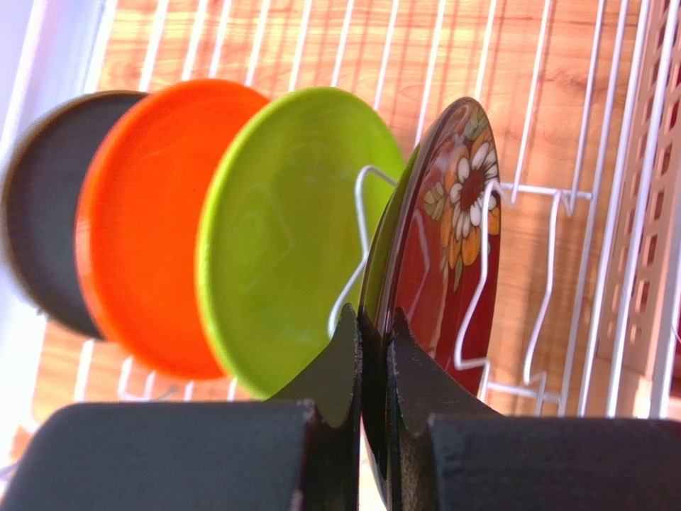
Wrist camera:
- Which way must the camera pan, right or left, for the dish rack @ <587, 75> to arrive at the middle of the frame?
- right
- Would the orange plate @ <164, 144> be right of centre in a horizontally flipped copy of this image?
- yes
